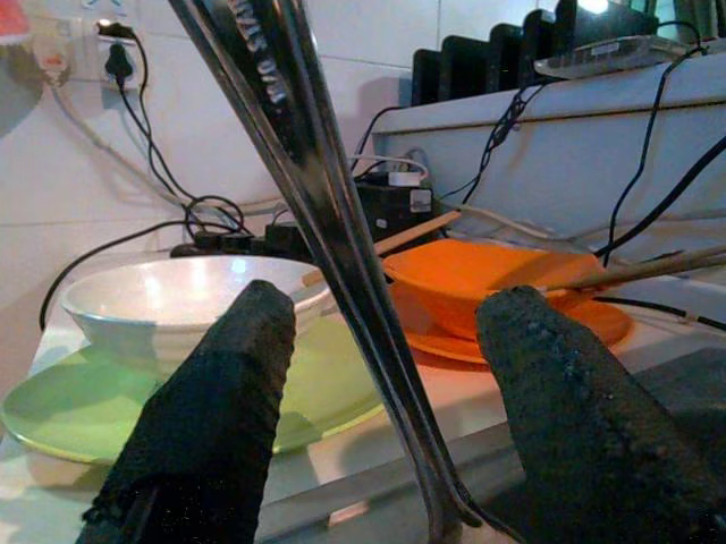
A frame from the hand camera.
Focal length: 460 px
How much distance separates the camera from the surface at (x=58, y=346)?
Roughly 14.3 in
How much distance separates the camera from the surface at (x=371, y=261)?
Roughly 2.7 in
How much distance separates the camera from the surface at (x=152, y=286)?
Roughly 12.8 in
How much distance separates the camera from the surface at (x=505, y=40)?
Roughly 25.6 in
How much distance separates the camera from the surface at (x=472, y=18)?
Roughly 35.4 in
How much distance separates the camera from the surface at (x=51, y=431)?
Roughly 9.1 in
